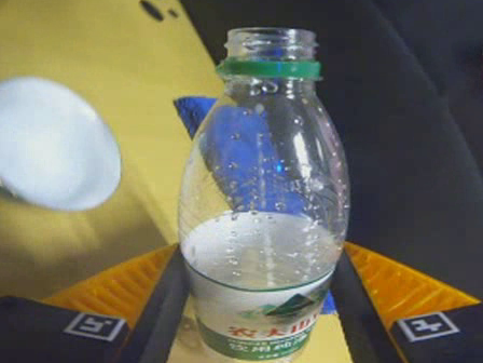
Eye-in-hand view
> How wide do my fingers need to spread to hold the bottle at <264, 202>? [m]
0.058 m
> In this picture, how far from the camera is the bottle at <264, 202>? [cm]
11.0 cm
